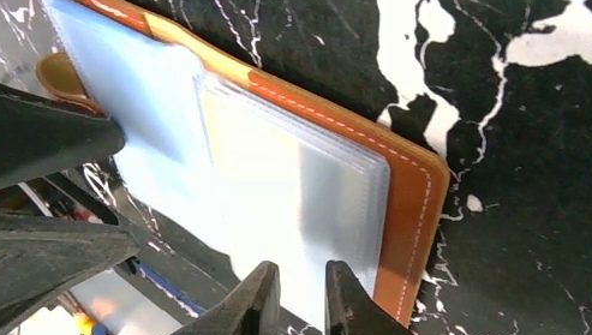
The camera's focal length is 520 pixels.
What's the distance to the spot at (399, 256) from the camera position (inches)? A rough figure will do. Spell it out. Five inches
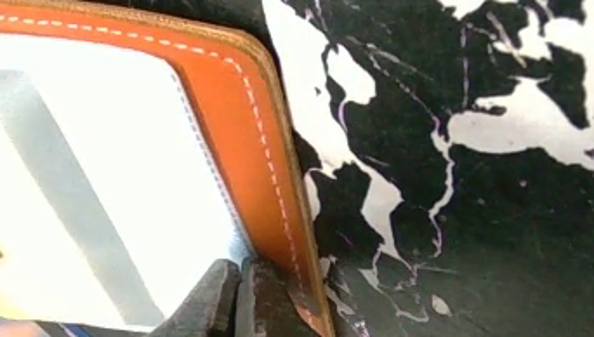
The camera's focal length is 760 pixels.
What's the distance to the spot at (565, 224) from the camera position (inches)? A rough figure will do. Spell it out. Three inches
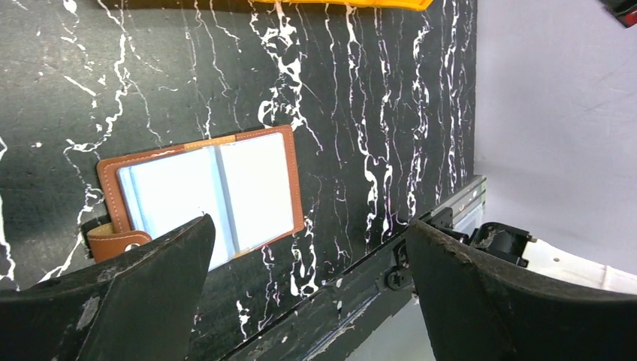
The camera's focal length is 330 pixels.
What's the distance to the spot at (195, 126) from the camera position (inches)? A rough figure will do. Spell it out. Ten inches
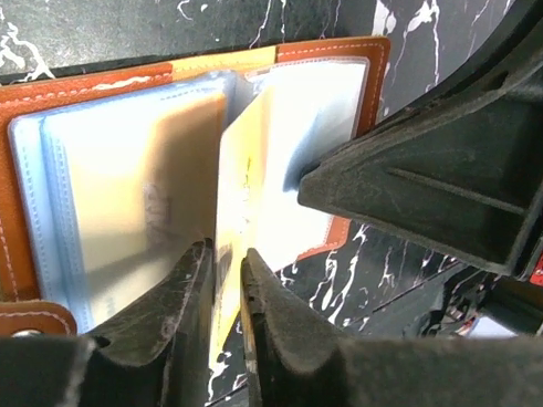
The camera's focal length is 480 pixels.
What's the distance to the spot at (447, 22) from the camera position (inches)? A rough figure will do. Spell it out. Nine inches
